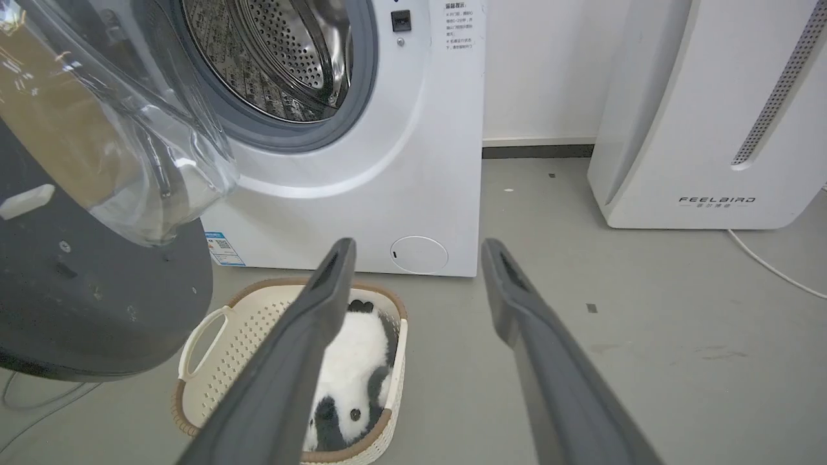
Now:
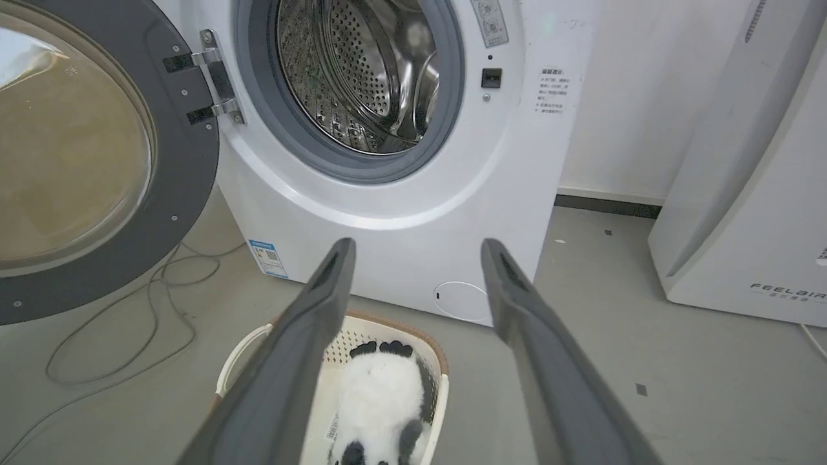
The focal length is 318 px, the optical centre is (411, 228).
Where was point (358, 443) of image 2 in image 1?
[328, 397]
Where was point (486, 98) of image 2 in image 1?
[400, 43]
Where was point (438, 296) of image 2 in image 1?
[395, 254]
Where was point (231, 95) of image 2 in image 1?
[145, 77]
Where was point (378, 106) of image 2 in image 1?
[312, 79]
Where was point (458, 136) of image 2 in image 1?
[381, 87]
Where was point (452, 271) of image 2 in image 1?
[403, 227]
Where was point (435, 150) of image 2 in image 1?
[362, 104]
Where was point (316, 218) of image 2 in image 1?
[260, 196]
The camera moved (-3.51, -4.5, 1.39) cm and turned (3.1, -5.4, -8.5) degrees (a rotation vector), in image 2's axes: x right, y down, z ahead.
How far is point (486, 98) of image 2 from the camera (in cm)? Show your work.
In image 1: (400, 43)
Lens distortion: small
Corrected for the turn = (400, 43) rotated by (-3.1, 5.4, 8.5) degrees = (455, 67)
Parallax in x = 455 - 486 = -31 px
Pixels from centre = 455 - 411 = 44 px
Depth = (focal length × move right - pixels from centre × move ahead) / parallax = (318 × (-3.51) - 44 × 1.39) / (-31) = (-1116.18 - 61.16) / (-31) = -1177.34 / (-31) = 38.0 cm
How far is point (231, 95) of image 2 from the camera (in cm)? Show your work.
In image 1: (145, 77)
Lens distortion: too large to triangulate
Estimated depth ≈ 50.2 cm
